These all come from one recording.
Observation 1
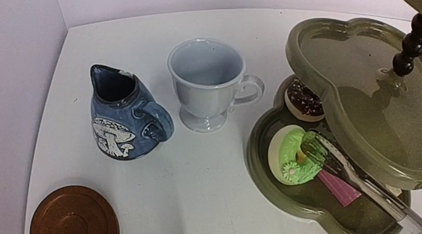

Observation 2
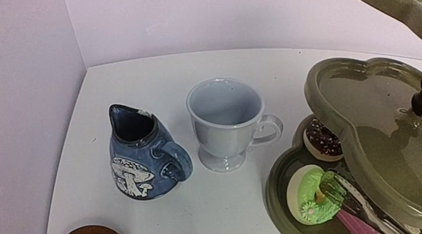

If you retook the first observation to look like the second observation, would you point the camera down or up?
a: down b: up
b

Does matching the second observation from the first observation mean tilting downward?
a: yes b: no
b

